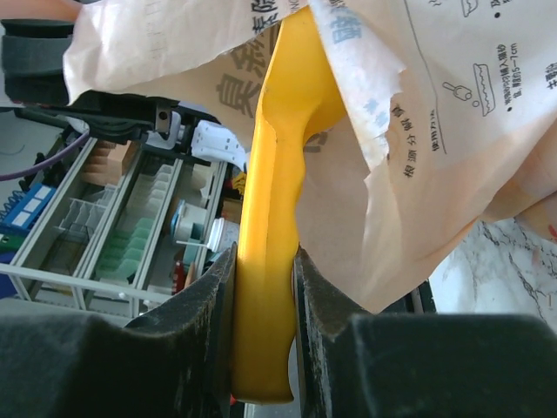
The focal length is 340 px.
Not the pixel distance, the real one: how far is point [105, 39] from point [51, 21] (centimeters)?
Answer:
6.0cm
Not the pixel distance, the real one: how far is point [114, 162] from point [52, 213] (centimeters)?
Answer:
50.8cm
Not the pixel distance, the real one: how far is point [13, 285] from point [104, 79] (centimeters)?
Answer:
222.9cm
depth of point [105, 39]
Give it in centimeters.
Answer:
16.5cm
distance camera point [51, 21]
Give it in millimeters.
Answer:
194mm
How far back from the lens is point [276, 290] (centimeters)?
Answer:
11.8cm
